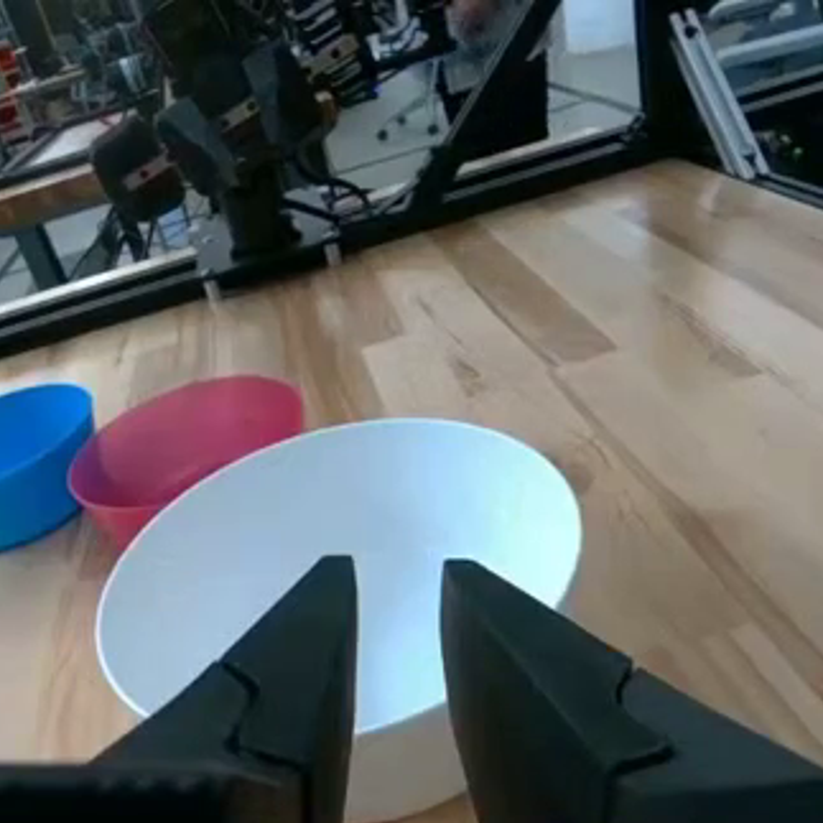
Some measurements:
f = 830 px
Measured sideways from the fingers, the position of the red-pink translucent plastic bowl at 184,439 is 9 centimetres to the left.
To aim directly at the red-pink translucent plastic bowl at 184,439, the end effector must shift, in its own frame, down.
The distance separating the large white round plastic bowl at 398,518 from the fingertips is 22 centimetres.
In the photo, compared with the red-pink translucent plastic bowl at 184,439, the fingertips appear lower.
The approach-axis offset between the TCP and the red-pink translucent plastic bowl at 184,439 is 35 centimetres.
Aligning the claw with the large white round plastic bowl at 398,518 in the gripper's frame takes 2 centimetres to the right and 7 centimetres down.
